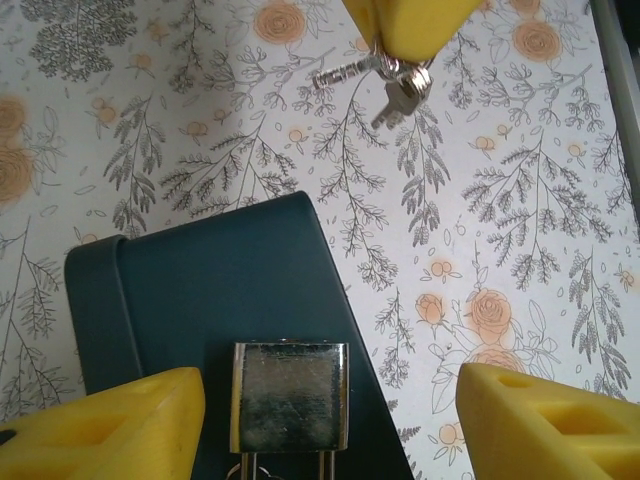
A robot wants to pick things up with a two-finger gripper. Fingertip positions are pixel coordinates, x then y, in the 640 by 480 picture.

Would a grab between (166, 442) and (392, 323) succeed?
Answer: Yes

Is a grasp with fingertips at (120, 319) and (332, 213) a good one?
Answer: No

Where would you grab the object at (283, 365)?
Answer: [[192, 392], [386, 392]]

